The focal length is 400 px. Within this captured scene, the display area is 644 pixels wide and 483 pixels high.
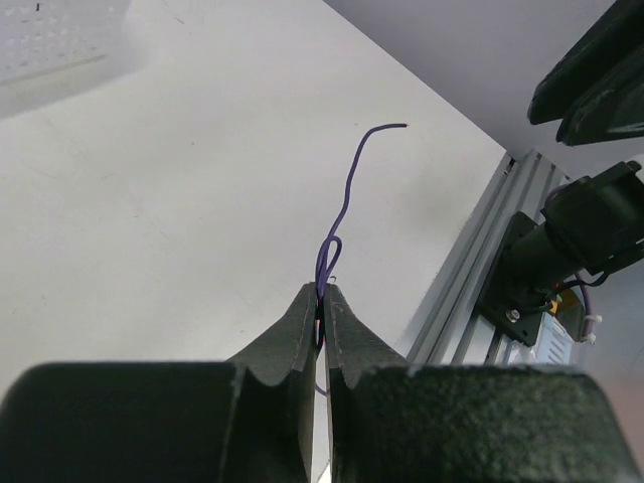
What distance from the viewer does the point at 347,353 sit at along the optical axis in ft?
0.27

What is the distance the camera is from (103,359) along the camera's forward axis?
0.786 ft

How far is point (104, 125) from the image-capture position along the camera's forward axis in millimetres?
334

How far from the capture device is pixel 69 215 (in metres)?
0.28

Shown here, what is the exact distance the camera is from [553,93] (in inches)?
4.94

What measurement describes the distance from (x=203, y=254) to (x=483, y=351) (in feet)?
0.89

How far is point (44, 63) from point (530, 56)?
62.9cm

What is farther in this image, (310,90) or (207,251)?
(310,90)

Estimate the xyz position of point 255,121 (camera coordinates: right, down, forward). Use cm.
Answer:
(-7.4, -13.4, 41.7)

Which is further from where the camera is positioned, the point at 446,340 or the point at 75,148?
the point at 446,340

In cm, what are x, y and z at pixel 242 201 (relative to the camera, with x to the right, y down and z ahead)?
(-7.3, -4.1, 35.1)

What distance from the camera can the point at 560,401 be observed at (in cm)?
3.1

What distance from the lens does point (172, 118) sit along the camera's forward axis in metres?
0.37

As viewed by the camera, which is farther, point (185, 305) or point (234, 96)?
point (234, 96)

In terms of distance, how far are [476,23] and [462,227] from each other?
14.47 inches

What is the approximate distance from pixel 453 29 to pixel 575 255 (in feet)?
1.46

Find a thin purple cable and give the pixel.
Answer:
[347,181]

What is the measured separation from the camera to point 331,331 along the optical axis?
0.316 feet
